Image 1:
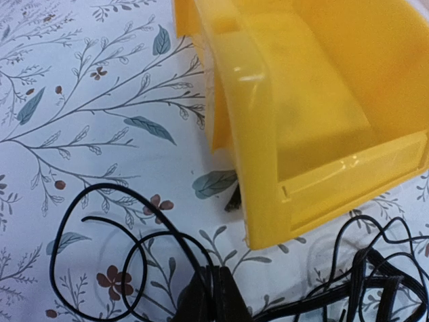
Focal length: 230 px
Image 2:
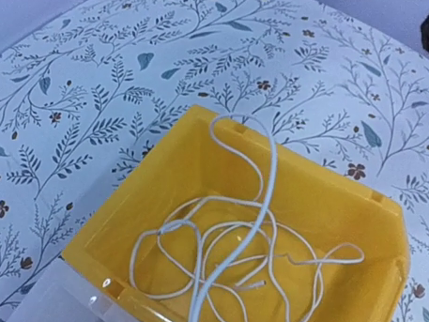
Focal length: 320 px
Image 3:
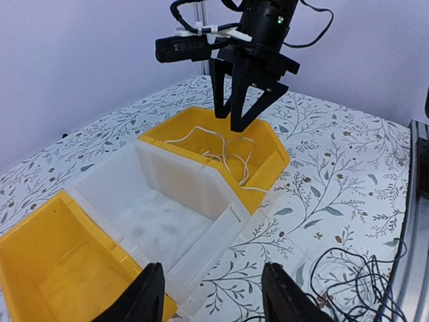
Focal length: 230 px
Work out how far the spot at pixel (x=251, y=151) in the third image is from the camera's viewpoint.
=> The camera is 13.3 inches from the spot at pixel (x=251, y=151) in the third image.
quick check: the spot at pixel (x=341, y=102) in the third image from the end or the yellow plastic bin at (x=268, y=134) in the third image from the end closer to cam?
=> It's the yellow plastic bin at (x=268, y=134) in the third image from the end.
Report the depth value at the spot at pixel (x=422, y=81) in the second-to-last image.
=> Approximately 13.6 inches.
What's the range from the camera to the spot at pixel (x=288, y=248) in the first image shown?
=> 4.3 inches from the camera.
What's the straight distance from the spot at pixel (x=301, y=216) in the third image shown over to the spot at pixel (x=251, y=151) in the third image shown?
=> Roughly 4.8 inches.
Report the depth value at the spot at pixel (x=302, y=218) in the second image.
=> That's 7.9 inches.
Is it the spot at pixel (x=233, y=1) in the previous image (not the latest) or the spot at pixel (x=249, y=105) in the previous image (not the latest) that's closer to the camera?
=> The spot at pixel (x=249, y=105) in the previous image (not the latest) is closest.
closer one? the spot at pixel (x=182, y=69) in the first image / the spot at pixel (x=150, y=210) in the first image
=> That would be the spot at pixel (x=150, y=210) in the first image.
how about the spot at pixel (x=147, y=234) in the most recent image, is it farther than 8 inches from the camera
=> Yes.
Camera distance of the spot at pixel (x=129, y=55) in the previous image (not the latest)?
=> About 13.6 inches from the camera.
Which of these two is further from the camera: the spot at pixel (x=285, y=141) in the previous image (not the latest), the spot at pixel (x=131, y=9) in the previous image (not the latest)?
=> The spot at pixel (x=131, y=9) in the previous image (not the latest) lies farther out.
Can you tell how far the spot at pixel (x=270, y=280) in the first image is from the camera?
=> Looks like 4.1 inches.
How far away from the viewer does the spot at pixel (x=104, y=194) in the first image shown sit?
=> 4.5 inches, roughly.
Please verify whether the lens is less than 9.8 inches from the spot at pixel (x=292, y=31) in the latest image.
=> No.
